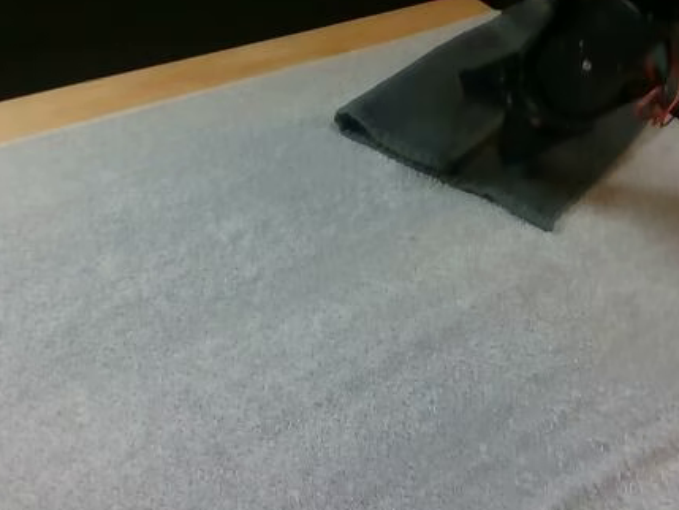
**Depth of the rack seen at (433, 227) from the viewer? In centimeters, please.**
I can't see the rack here.

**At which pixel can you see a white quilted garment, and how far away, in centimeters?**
I don't see the white quilted garment anywhere in the frame.

